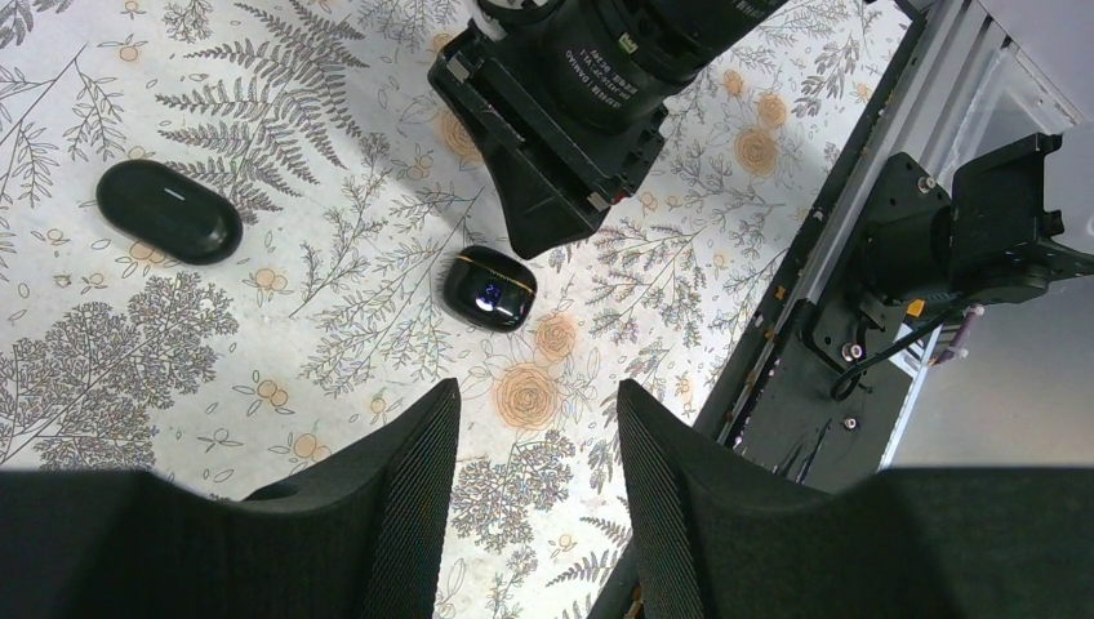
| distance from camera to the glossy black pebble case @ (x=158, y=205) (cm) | 27.2 |
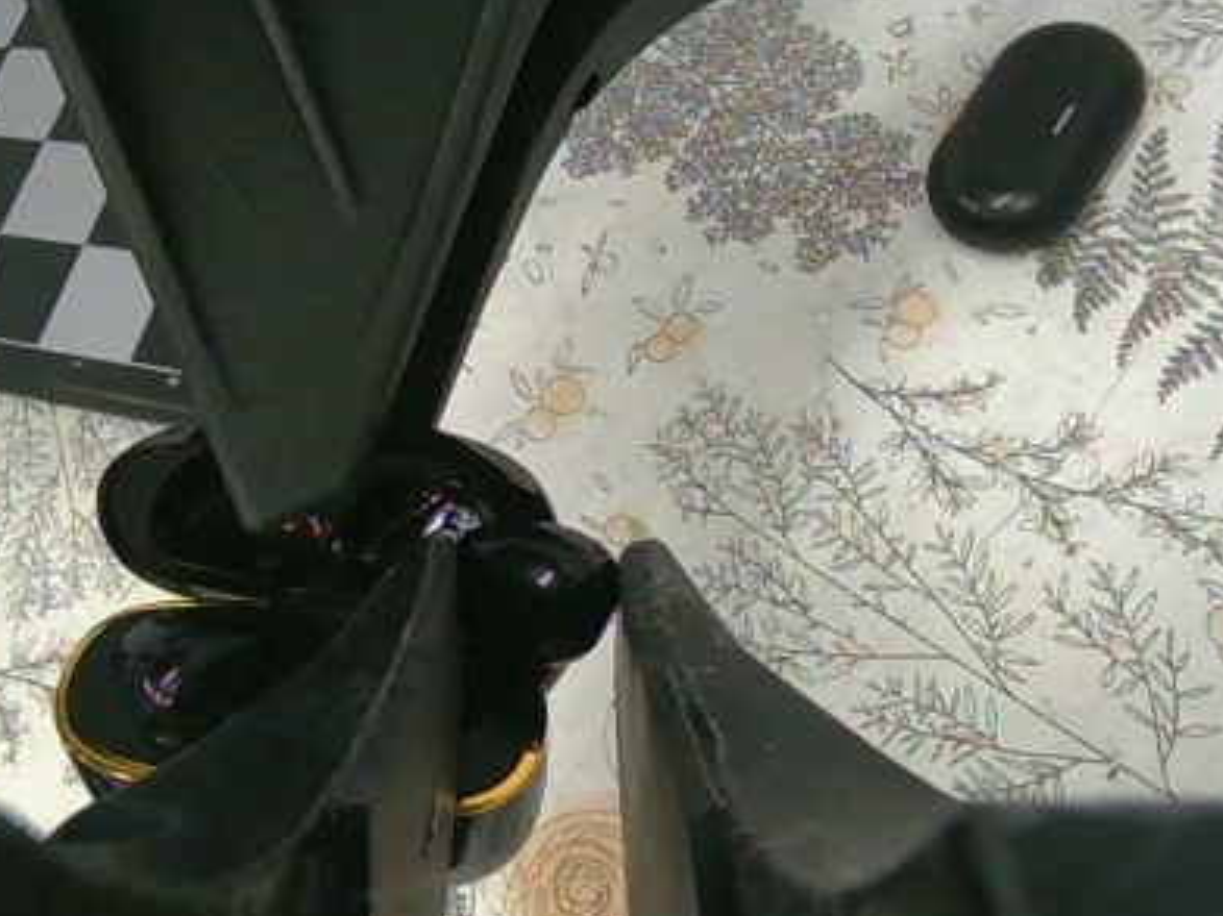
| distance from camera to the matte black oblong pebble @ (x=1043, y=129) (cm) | 33.1 |
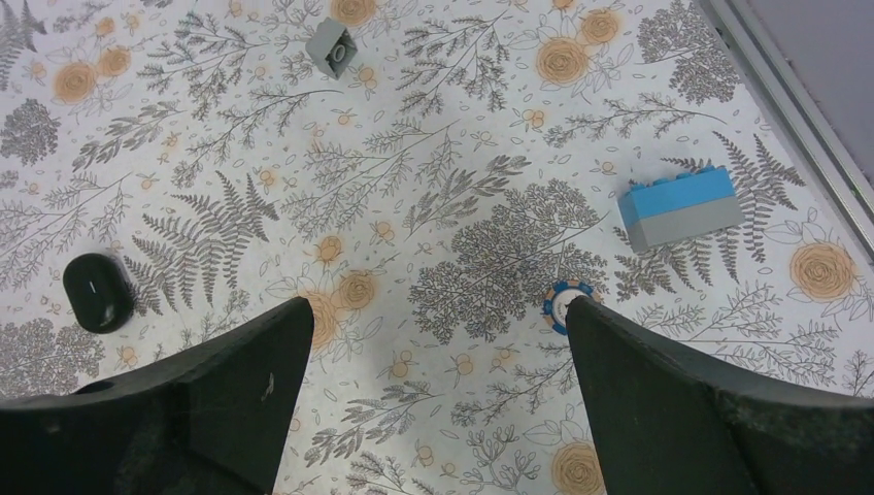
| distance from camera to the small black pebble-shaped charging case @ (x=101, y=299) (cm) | 33.8 |
